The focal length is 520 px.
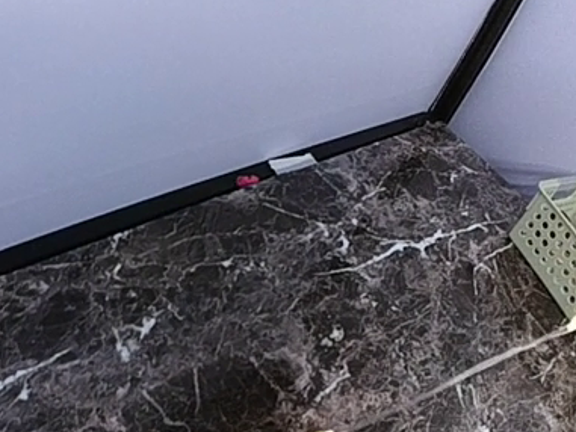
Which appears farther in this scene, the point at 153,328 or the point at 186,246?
the point at 186,246

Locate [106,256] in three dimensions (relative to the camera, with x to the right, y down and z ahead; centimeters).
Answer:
(-14.4, 3.2, 39.5)

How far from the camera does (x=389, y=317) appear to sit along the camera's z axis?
462 millimetres

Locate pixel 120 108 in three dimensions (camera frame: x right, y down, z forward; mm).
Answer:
(-124, -82, 369)

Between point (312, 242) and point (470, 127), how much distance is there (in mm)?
483

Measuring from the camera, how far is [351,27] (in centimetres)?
51.0

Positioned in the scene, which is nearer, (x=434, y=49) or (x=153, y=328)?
(x=153, y=328)

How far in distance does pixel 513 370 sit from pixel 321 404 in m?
0.23

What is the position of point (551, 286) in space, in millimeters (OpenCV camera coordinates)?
(327, 81, 583)

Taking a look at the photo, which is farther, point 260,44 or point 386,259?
point 386,259

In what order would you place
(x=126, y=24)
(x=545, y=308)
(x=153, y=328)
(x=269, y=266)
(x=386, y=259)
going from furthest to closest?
(x=545, y=308) → (x=386, y=259) → (x=269, y=266) → (x=153, y=328) → (x=126, y=24)

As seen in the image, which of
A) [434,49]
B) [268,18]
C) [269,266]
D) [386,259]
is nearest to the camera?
[268,18]

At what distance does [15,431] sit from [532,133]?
0.79 m

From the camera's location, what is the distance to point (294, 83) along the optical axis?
51.2 cm

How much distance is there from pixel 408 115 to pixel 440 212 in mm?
231

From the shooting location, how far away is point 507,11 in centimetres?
70.8

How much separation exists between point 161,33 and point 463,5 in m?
0.48

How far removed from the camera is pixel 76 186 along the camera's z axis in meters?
0.39

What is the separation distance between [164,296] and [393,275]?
0.23 meters

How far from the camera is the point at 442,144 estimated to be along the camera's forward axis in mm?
732

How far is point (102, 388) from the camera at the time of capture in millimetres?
319

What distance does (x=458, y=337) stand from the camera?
47.8 cm

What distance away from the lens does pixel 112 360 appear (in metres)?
0.34
